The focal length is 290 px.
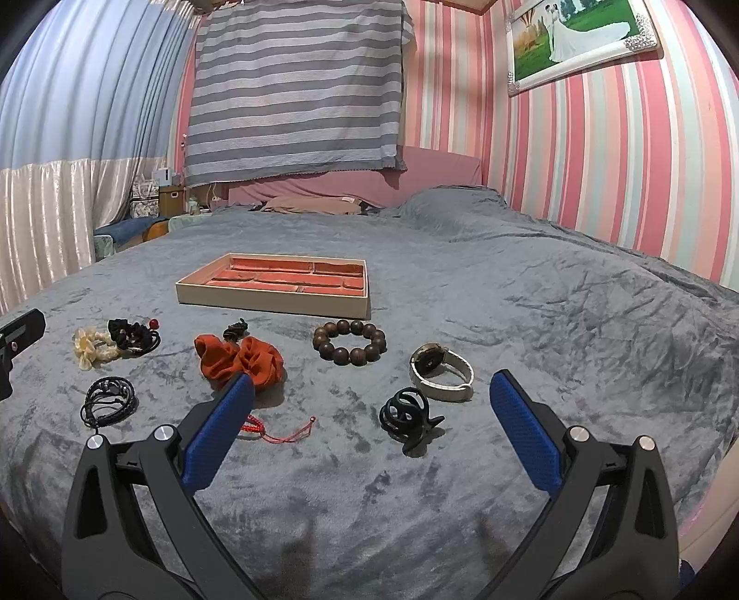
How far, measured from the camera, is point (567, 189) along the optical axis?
1132 millimetres

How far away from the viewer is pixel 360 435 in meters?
0.227

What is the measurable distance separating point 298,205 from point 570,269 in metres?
1.656

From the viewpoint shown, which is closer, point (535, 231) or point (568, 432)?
point (568, 432)

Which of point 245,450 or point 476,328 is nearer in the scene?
point 245,450

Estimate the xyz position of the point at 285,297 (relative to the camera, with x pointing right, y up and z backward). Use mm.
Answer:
(-126, -5, -417)

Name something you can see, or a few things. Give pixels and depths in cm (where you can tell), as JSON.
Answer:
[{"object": "striped wall", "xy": [623, 161]}, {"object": "shallow beige tray", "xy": [273, 300], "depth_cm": 41.8}, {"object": "grey blanket", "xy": [508, 286], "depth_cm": 53.5}, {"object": "red cord", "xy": [256, 427]}]

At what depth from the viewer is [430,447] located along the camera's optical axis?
217mm

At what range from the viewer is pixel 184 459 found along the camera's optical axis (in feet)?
0.183

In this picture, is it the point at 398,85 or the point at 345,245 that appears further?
the point at 398,85

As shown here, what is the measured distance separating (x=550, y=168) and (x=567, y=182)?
17.6 centimetres

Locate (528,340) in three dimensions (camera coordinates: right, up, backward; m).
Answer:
(0.243, -0.071, -0.385)

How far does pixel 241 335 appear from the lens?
1.136ft

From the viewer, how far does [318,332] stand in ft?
1.203

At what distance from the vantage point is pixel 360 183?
79.07 inches

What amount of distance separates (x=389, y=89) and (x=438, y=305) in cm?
194.4

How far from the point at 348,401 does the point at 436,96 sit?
2.450 m

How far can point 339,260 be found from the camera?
2.099ft
